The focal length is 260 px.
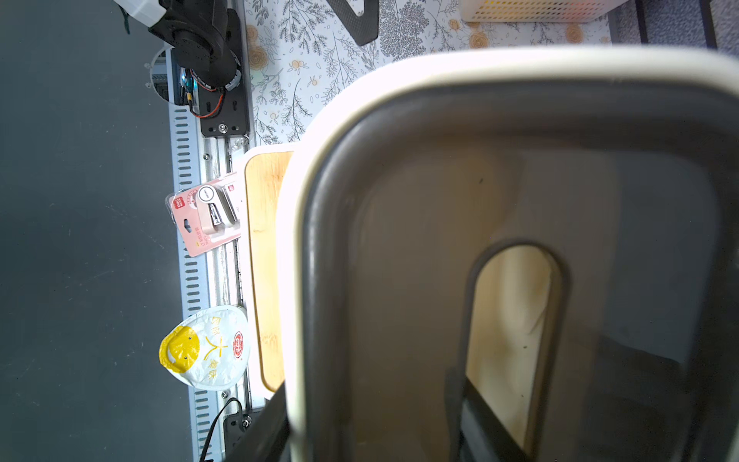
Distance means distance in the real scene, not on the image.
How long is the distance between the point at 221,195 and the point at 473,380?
0.424 metres

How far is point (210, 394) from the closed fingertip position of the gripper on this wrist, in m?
0.435

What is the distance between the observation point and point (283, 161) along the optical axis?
20.3 cm

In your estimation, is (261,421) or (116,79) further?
(116,79)

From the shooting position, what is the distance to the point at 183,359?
1.009 feet

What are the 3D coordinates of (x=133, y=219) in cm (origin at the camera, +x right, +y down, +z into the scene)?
(-37.5, -2.0, 40.3)

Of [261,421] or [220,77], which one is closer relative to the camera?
[261,421]

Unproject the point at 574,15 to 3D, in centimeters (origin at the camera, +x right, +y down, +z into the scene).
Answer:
(37.1, -37.4, 47.6)

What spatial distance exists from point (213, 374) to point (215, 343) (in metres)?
0.032

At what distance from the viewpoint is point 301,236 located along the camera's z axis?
6.1 centimetres

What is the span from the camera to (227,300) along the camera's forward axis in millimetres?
413

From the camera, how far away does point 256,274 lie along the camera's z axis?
0.643 ft

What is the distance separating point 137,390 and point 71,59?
0.490 m

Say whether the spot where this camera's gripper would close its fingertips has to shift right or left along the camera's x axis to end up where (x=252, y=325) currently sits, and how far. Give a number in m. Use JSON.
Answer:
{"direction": "left", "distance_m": 0.091}

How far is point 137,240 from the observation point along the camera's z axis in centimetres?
40.1

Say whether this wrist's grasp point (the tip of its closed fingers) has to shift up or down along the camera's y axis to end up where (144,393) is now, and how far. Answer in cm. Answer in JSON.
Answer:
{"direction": "down", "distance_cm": 17.6}

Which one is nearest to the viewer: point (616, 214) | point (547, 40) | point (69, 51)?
point (616, 214)

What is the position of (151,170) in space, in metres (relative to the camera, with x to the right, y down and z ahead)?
(-0.352, -0.093, 0.410)

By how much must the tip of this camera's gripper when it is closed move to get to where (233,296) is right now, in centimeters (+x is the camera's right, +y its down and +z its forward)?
(-22.6, 4.5, 31.9)

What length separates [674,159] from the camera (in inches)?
2.34

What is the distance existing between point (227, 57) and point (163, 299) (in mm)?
357

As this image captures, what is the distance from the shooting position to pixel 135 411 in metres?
0.387

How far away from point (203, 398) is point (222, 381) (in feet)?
0.433

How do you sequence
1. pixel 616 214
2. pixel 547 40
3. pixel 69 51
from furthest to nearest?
1. pixel 547 40
2. pixel 69 51
3. pixel 616 214

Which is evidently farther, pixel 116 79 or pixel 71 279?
pixel 116 79

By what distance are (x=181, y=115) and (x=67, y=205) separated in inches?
8.18

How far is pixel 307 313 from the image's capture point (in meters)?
0.064
